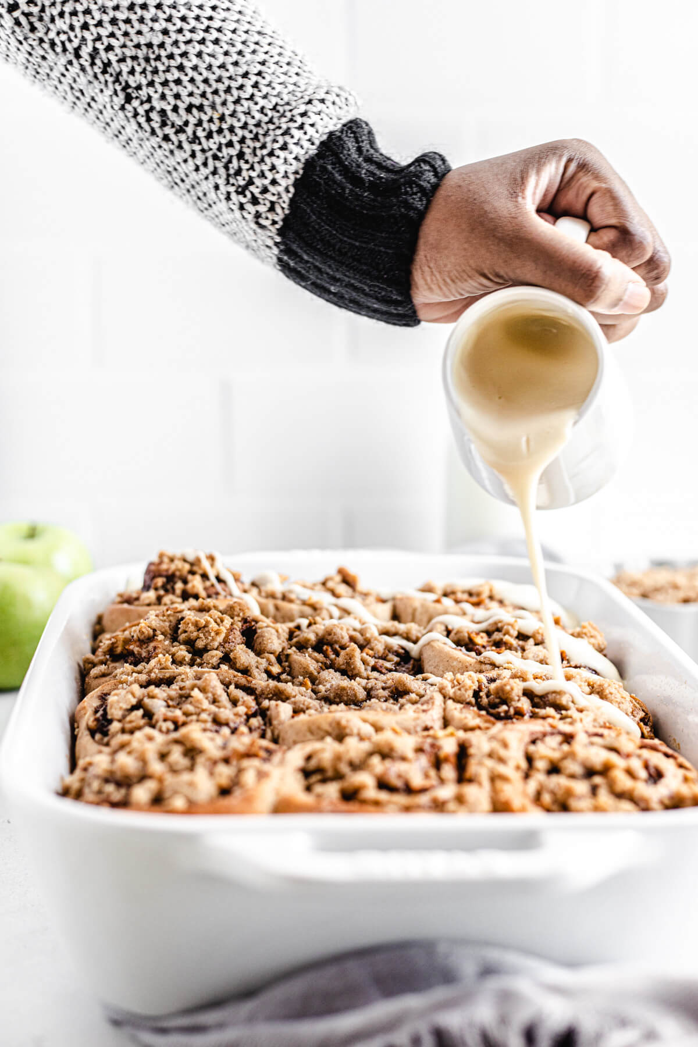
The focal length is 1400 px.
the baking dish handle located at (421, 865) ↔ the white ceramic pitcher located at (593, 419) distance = 18.5 centimeters
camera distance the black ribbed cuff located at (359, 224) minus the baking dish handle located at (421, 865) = 18.6 centimeters
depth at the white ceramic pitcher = 48.9 centimeters
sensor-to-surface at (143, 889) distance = 38.5 centimeters
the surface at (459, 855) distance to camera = 37.6 centimeters
